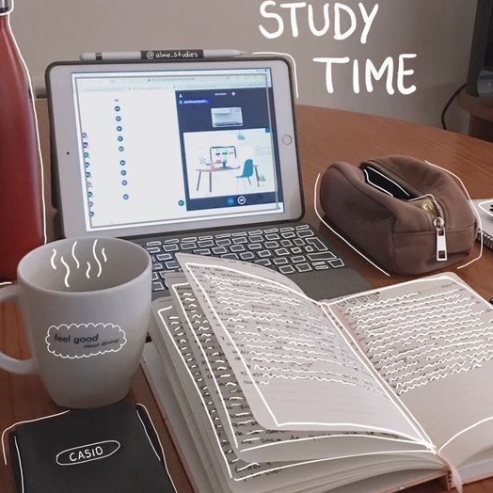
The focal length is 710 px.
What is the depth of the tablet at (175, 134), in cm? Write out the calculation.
Edges: (50, 145), (297, 145)
Physical span across the line of sight ≈ 26.8 cm
Apparent span = 297 − 50 = 247 px
Distance from the camera = focal length × physical span / apparent span = 710 × 26.8 / 247 = 77.0 cm
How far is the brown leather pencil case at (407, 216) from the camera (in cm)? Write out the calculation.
Edges: (318, 214), (476, 215)
Physical span across the line of sight ≈ 16.3 cm
Apparent span = √((476 − 318)² + (215 − 214)²) = 158 px
Distance from the camera = focal length × physical span / apparent span = 710 × 16.3 / 158 = 73.2 cm
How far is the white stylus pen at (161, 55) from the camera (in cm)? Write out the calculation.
Edges: (79, 57), (242, 52)
Physical span across the line of sight ≈ 17.8 cm
Apparent span = √((242 − 79)² + (57 − 52)²) = 163 px
Distance from the camera = focal length × physical span / apparent span = 710 × 17.8 / 163 = 77.5 cm
